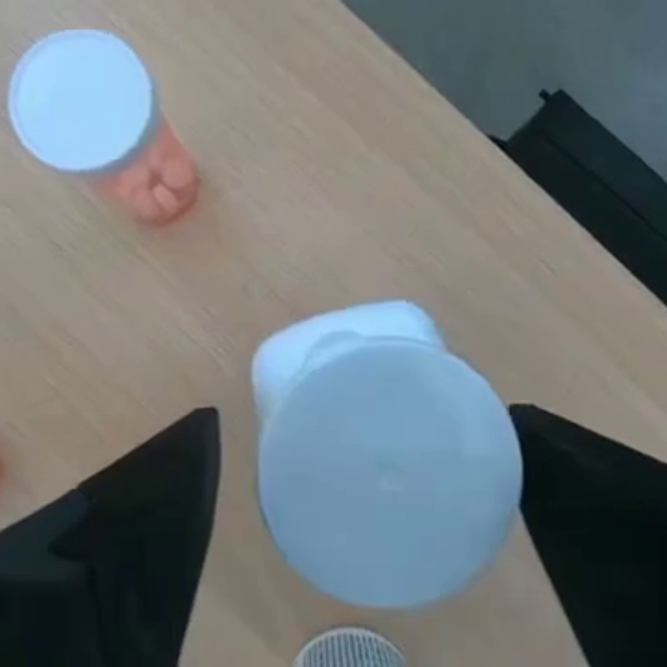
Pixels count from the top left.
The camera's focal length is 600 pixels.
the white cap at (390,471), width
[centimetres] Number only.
3.8

